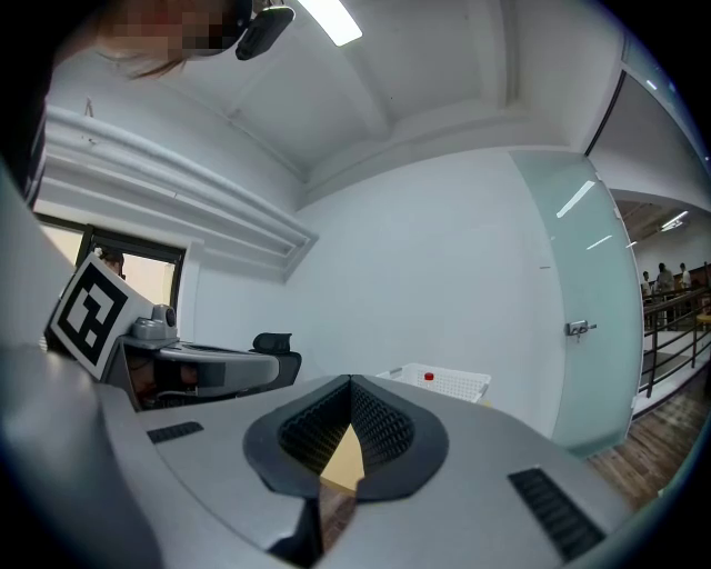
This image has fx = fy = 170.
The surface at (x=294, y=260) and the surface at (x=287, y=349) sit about 1.09 metres from each other.
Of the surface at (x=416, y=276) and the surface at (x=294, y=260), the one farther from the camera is the surface at (x=294, y=260).
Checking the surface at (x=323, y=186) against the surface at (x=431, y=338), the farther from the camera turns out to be the surface at (x=323, y=186).
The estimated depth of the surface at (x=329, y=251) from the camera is 1.70 metres.
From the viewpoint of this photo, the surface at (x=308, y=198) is 2.18 metres away.
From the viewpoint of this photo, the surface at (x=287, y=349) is 1.21 metres away.
